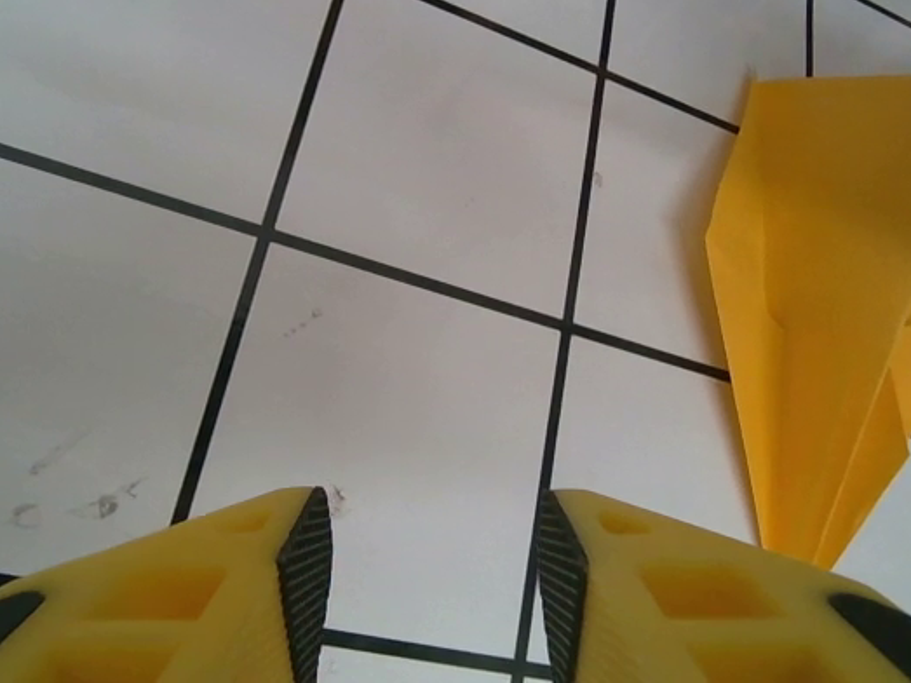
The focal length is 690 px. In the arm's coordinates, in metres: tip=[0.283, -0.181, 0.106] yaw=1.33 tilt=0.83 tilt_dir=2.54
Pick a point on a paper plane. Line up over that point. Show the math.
Paper plane: at (838, 319)
Where the gripper would land: (297, 499)
Offset right in the image: about 0.176 m
Offset up in the image: about 0.057 m
Image right, in the arm's axes = (cos(yaw), sin(yaw)) = (cos(1.33), sin(1.33)) = (0.238, 0.971)
Image up, in the arm's axes = (-sin(yaw), cos(yaw)) = (-0.971, 0.238)
Move = offset right * image right + offset up * image up = 0.176 * (0.238, 0.971) + 0.057 * (-0.971, 0.238) = (-0.013, 0.184) m
Goal = tip + move = (0.283, -0.181) + (-0.013, 0.184) = (0.270, 0.003) m
Distance to move = sqrt((-0.013)^2 + 0.184^2) = 0.184 m
Lined up before the move (within 0.02 m)? 0.184 >= 0.02, so no
